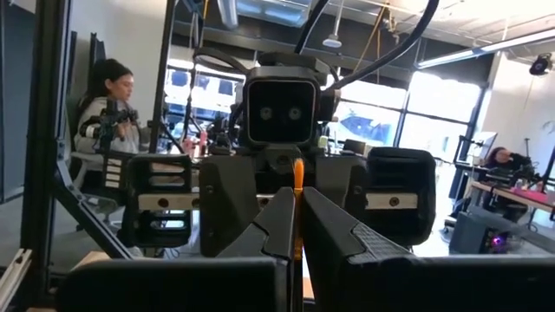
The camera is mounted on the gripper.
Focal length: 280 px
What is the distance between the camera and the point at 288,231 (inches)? In camera coordinates, the point at 288,231 has a depth of 3 inches.
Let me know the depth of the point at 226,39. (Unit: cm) Along the camera's viewing axis, the point at 226,39 is 400 centimetres out.
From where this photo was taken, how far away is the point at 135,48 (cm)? The point at 135,48 sits 339 centimetres from the camera.
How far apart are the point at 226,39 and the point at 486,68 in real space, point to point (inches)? Measured point to point, the point at 226,39 and the point at 486,68 are 167 inches apart.
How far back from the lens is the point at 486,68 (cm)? From where the picture was taken, the point at 486,68 is about 462 centimetres away.
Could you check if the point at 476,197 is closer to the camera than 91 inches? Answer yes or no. No
